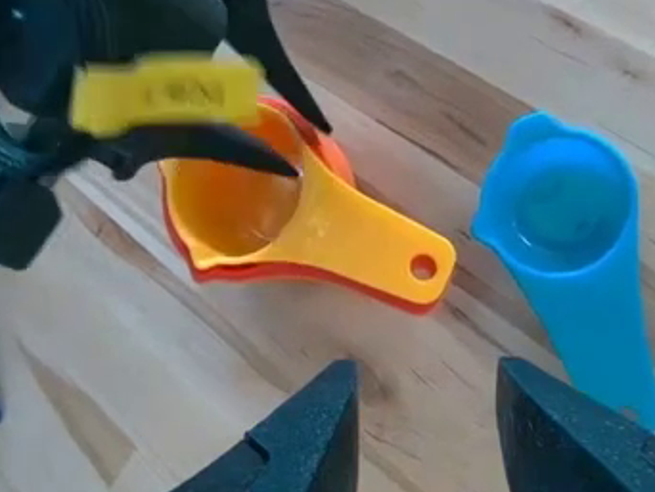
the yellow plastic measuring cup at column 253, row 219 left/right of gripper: left
